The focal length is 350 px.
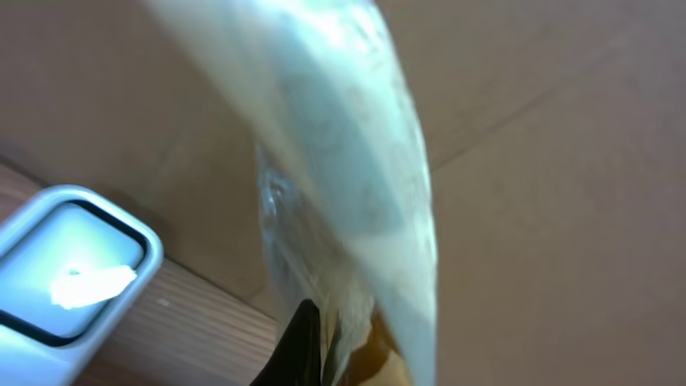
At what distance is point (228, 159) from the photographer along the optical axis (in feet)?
0.839

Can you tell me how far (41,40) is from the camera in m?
0.225

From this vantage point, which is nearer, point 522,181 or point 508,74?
point 508,74

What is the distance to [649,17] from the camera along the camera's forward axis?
6.03 inches

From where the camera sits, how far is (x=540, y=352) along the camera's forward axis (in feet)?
1.106

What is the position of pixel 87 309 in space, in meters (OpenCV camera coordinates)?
(-0.165, 0.077, 0.225)

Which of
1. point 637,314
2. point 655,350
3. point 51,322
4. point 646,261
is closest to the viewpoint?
point 51,322

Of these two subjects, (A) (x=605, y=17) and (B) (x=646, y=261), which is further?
(B) (x=646, y=261)

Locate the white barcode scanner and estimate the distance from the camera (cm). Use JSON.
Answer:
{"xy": [65, 271], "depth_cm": 22.5}

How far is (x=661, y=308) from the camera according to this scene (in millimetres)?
264

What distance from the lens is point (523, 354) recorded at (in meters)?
0.345

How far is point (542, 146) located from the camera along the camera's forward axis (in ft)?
0.659

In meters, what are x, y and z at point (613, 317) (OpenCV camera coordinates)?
(0.224, 0.103, 0.282)

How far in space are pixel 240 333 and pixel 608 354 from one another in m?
0.351

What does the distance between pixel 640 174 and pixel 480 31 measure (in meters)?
0.129

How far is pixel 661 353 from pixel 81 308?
0.458m

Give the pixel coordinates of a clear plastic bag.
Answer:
(348, 183)

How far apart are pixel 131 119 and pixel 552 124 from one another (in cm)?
27.7

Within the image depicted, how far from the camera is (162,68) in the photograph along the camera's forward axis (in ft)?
0.716
